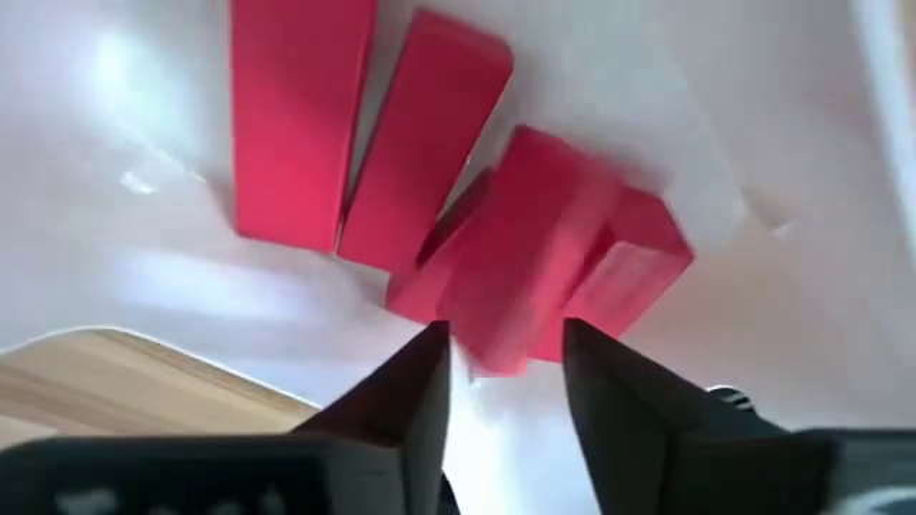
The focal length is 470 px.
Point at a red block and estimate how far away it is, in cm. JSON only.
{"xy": [301, 37], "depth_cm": 10.0}
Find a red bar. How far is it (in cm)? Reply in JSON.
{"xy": [538, 221], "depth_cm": 11.4}
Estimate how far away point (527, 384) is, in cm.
17.7
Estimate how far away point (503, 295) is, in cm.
12.0
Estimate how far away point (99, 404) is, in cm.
24.3
